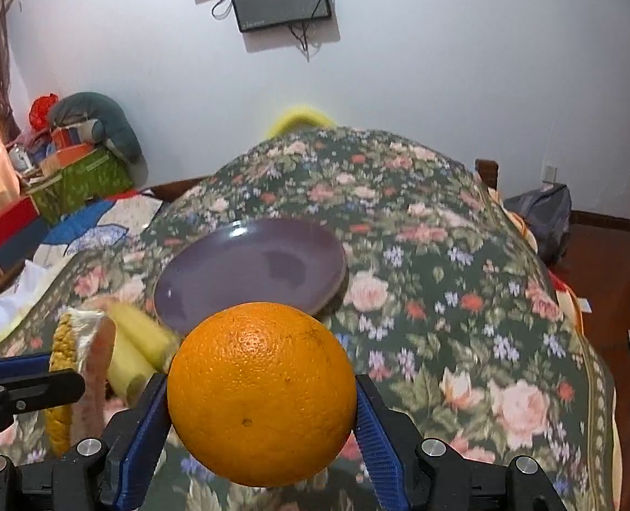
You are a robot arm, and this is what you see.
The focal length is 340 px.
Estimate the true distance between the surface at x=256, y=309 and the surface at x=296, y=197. Around 0.47 metres
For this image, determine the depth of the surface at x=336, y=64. Around 1.31 metres
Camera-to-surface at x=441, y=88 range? Around 1.30 metres
